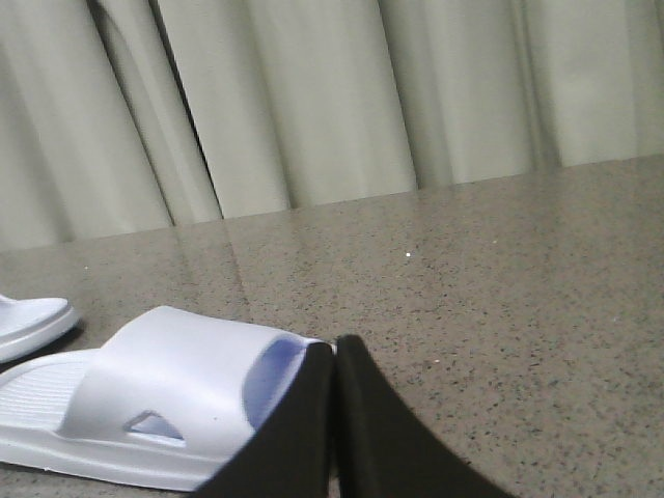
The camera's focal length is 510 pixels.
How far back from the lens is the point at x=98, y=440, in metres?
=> 0.246 metres
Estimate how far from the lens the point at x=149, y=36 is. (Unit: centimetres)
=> 62.4 centimetres
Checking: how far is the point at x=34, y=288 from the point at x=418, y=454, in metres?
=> 0.611 metres
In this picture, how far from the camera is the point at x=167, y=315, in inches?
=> 11.2 inches
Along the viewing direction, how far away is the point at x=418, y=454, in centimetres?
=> 6.9 centimetres
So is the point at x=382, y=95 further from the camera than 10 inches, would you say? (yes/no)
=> yes
